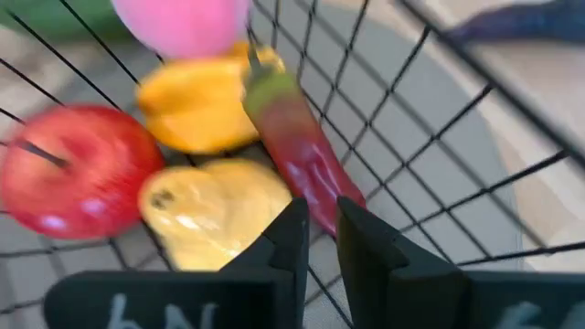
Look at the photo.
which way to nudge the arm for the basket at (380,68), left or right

right

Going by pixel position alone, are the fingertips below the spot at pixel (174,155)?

yes

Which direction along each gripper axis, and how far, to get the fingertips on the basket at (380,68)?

right: 6.4 cm, up: 4.3 cm, forward: 16.0 cm

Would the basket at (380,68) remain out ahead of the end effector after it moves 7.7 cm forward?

yes

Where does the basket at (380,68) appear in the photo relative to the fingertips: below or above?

above

